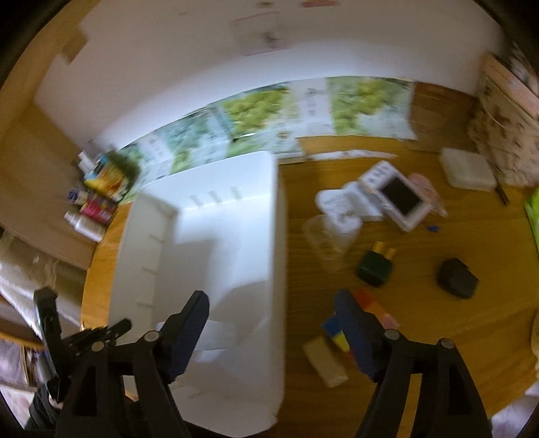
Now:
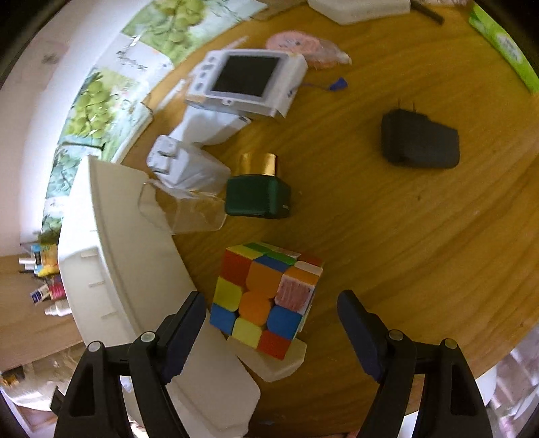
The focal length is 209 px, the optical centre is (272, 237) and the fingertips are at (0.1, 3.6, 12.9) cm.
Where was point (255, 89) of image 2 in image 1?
[402, 208]
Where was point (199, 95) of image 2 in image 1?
[370, 187]
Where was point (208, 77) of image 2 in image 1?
[380, 179]
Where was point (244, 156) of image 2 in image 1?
[379, 242]
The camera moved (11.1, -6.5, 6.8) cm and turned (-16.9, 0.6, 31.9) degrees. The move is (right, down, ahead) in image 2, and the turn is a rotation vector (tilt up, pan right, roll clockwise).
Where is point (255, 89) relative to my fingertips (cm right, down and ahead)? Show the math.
Match in image 1: (402, 208)
Lens distortion: too large to triangulate
Depth ~ 11.8 cm
Right of the camera ~ -1.2 cm
Down from the camera ~ -10.4 cm
Offset = (right, down, depth) - fingertips = (-1.2, -10.4, 11.8) - (0.1, 3.6, 12.9) = (-1.3, -14.0, -1.1) cm
If I closed now, would that point be between the fingertips? no
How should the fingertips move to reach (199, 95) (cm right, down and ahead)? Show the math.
Match in image 1: (370, 187)
Lens distortion: too large to triangulate
Depth ~ 13.4 cm
Right of the camera ~ -6.0 cm
Down from the camera ~ -11.7 cm
Offset = (right, down, depth) - fingertips = (-6.0, -11.7, 13.4) - (0.1, 3.6, 12.9) = (-6.1, -15.3, 0.5) cm
If I closed now, would that point be between the fingertips? no
